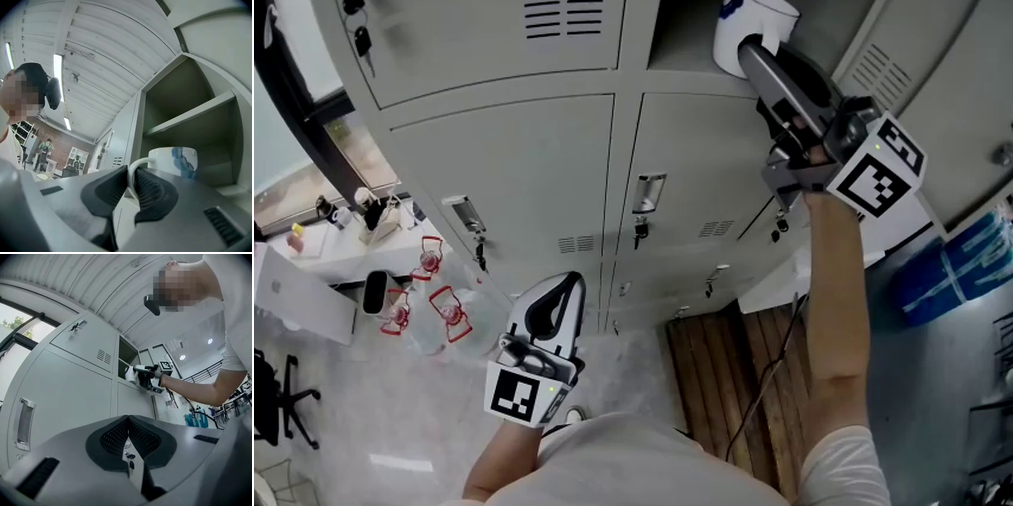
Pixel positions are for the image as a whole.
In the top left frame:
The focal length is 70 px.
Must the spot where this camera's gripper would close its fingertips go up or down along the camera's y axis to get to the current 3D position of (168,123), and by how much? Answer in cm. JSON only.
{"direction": "up", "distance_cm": 6.3}

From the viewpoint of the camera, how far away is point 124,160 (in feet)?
0.69

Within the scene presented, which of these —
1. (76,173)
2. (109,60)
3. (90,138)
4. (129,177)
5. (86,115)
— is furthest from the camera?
(90,138)

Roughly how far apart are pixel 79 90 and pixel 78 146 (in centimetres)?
354.3

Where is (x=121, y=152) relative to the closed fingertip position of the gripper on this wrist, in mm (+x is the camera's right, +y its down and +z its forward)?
(-17, 33, 138)

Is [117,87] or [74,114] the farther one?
[74,114]

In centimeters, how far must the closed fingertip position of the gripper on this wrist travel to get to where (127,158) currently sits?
10.2

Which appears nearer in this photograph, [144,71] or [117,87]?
[144,71]

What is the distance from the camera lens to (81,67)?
119.8cm

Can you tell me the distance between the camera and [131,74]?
122.3cm

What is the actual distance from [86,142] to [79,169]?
1.67m

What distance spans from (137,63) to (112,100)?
1.03 m

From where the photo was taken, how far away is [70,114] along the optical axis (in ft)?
9.10

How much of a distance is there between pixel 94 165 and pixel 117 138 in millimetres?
3760

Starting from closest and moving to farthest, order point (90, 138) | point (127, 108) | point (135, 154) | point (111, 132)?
point (135, 154)
point (127, 108)
point (111, 132)
point (90, 138)

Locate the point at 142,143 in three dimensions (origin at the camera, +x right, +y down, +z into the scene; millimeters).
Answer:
(51, 56, 232)

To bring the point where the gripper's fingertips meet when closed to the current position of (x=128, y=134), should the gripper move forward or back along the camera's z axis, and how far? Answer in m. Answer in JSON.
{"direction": "forward", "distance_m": 0.155}

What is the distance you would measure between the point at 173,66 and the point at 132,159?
1.213ft

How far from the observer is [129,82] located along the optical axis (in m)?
1.37

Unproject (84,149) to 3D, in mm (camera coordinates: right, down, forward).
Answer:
(-2486, 1413, 4102)

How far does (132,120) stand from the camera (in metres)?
0.28

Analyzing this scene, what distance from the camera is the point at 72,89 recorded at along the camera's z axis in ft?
5.57

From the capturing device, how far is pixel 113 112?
220.2 centimetres

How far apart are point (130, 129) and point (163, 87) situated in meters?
0.25

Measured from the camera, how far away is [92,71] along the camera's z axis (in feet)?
4.14

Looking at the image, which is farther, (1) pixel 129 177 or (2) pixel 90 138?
(2) pixel 90 138

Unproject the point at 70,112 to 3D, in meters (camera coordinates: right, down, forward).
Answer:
(-2.204, -0.562, 2.608)
